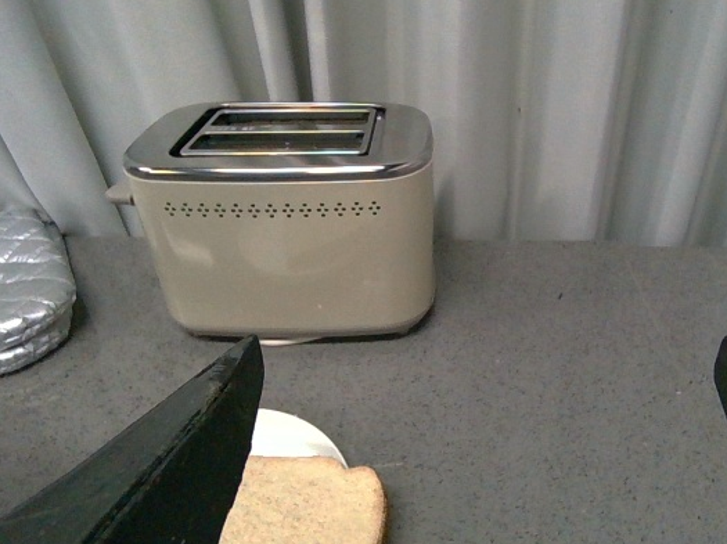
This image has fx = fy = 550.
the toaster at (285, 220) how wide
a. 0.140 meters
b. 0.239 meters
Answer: b
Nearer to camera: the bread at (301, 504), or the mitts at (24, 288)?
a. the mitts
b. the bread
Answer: b
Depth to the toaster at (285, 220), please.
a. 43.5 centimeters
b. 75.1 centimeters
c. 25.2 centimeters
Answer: a
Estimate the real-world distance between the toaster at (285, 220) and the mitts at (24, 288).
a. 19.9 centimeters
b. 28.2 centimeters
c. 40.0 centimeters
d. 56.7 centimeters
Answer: b
